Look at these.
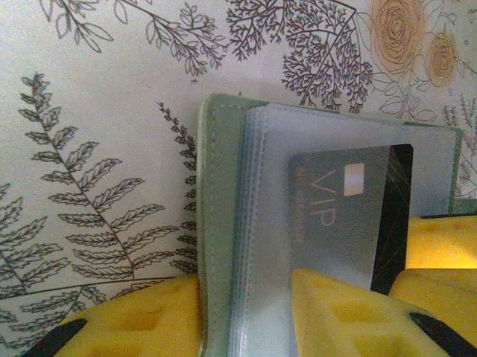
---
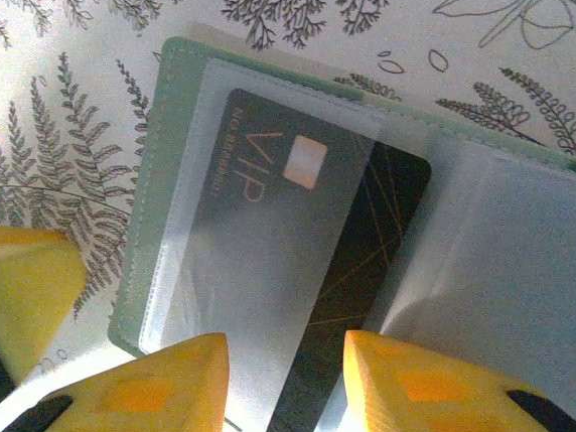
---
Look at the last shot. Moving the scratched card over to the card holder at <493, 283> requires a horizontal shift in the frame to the right.
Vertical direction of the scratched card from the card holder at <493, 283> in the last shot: up
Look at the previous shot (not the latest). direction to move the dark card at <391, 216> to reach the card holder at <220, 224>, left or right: left
